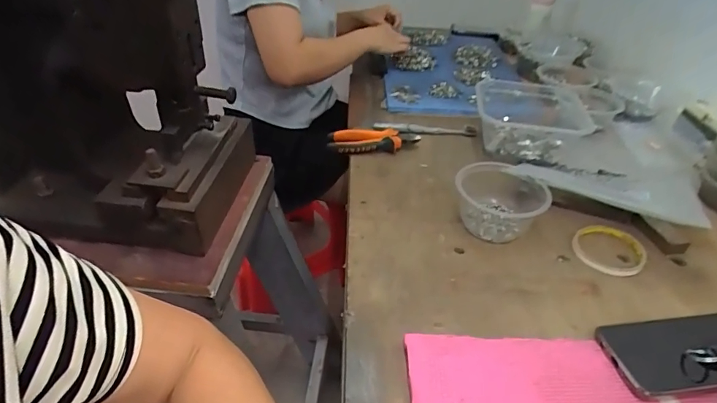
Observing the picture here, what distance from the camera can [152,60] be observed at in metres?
0.474

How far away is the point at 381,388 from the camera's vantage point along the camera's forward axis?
394mm

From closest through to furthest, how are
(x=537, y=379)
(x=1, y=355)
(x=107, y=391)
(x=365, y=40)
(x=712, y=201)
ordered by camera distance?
(x=1, y=355) → (x=107, y=391) → (x=537, y=379) → (x=712, y=201) → (x=365, y=40)

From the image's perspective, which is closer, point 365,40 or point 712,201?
point 712,201

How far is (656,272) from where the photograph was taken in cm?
52.1

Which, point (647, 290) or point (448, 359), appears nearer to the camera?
point (448, 359)

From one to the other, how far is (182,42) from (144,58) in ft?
0.181

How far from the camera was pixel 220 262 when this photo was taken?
571 mm

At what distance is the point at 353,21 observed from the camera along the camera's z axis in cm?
103.1

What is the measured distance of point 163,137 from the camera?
57.4 centimetres

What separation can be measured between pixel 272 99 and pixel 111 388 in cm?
72.6

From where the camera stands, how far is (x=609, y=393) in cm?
38.9

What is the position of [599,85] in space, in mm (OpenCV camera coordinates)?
(471, -227, 854)

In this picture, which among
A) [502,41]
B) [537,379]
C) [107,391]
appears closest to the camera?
[107,391]

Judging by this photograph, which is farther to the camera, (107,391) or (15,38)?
(15,38)

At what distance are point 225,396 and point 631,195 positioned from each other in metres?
0.555

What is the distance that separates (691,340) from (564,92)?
0.494 metres

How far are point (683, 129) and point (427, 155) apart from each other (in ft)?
1.496

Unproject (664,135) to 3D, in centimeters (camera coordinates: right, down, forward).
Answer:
(54.5, -11.8, 77.9)

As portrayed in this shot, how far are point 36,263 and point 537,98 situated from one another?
2.713 feet

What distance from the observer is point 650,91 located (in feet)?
2.682

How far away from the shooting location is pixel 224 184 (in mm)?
653

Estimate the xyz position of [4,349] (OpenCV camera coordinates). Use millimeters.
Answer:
(-164, 68, 202)
